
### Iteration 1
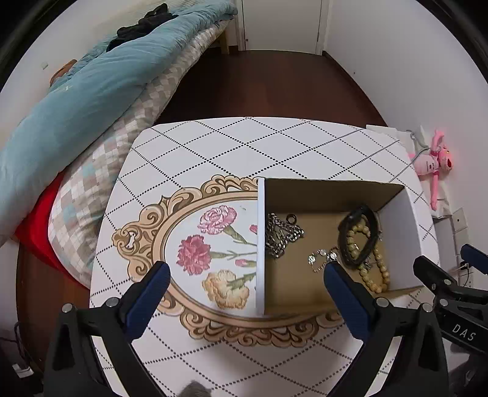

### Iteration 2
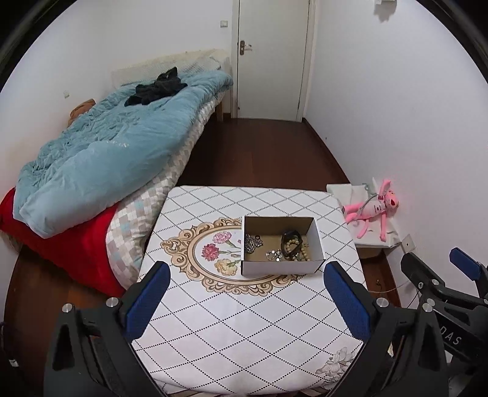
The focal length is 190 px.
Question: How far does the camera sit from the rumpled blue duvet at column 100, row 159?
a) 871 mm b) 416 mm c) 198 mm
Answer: b) 416 mm

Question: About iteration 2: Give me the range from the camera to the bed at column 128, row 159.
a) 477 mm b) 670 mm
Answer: a) 477 mm

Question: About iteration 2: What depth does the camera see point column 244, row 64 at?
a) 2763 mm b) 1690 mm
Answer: b) 1690 mm

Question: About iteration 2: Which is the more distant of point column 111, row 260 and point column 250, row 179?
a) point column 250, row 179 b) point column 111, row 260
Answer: a) point column 250, row 179

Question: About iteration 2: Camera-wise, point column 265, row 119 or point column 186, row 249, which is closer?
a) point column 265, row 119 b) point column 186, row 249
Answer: b) point column 186, row 249

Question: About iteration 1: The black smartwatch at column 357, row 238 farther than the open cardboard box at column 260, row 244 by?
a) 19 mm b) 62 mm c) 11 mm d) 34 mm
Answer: b) 62 mm

